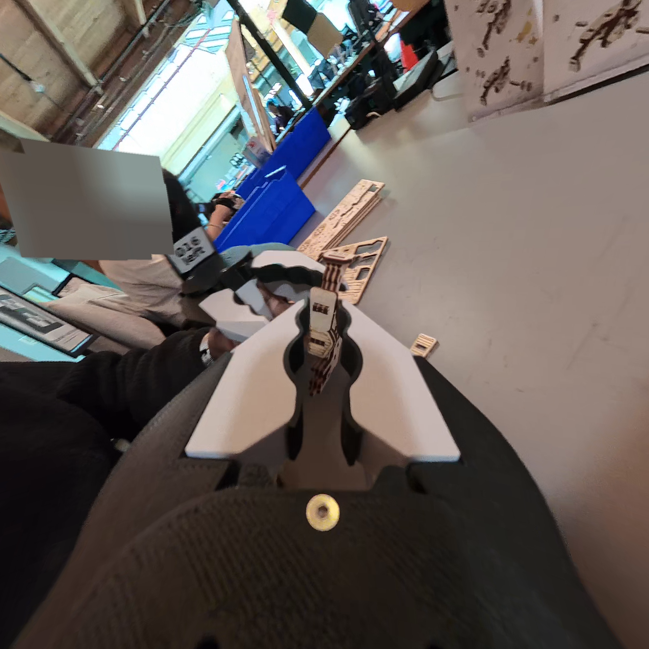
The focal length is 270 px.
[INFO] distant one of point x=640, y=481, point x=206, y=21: Point x=206, y=21.
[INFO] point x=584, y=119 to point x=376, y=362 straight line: 274 mm.
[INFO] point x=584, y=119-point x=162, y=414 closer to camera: Point x=162, y=414.
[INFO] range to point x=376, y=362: 91 mm.
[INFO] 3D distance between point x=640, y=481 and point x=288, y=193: 576 mm.
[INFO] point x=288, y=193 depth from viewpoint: 542 mm.
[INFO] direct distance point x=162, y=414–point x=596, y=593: 149 mm.
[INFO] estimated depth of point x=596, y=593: 90 mm.
